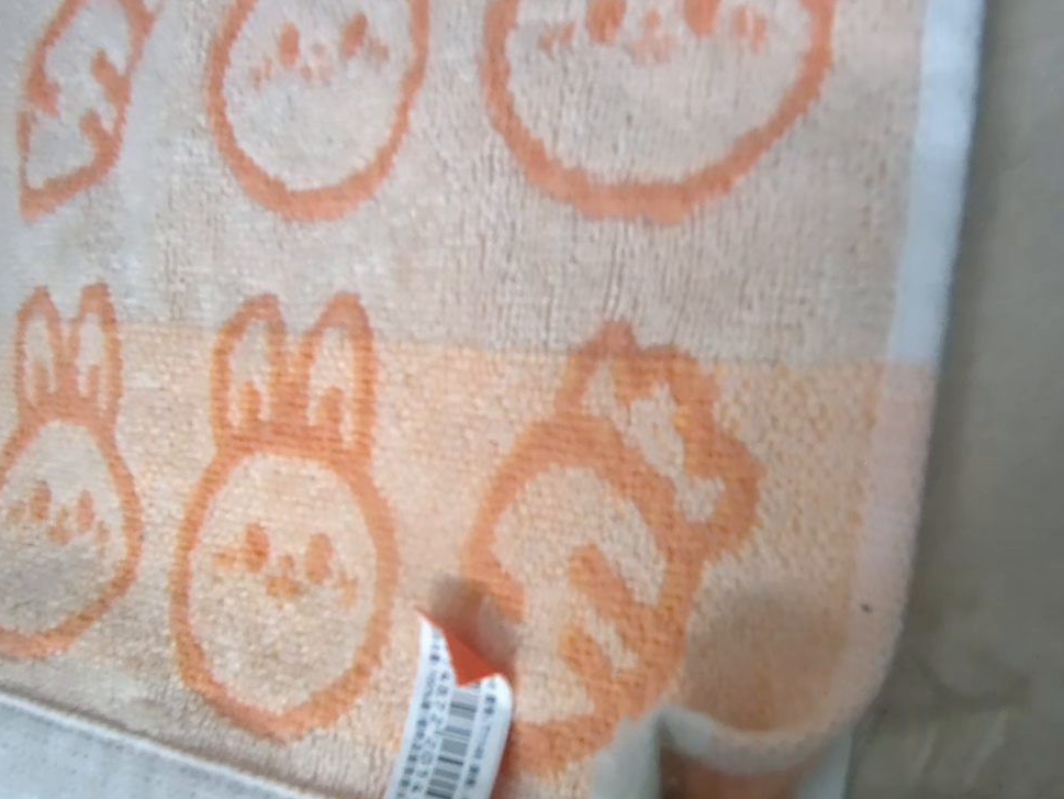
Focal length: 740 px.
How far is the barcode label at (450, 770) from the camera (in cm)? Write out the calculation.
True size ~ 1.5 cm
Edge pixels: (399, 758), (495, 782)
Size in pixels = sqrt((495 - 399)**2 + (782 - 758)**2) = 99 px
Depth = focal length * true size / size in pixels = 740 * 1.5 / 99 = 11.2 cm
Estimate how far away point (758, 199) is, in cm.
9.5
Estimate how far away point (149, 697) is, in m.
0.13
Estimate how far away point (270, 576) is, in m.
0.12
